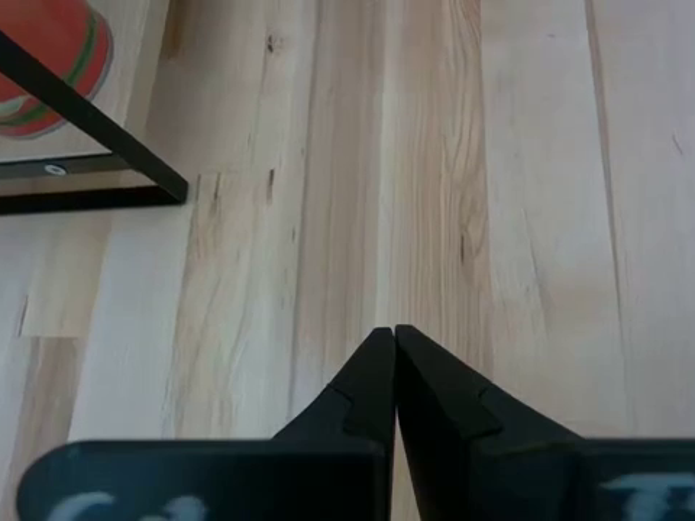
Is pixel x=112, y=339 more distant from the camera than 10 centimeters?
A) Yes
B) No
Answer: A)
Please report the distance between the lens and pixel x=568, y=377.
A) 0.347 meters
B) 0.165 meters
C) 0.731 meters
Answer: B)
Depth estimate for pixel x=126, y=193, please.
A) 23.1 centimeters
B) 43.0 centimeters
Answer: A)
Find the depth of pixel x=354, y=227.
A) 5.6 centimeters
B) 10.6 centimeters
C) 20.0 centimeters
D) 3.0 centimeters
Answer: C)
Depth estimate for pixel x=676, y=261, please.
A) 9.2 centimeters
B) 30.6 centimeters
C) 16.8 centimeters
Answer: C)
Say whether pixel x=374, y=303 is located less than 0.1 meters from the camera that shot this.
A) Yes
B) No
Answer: B)
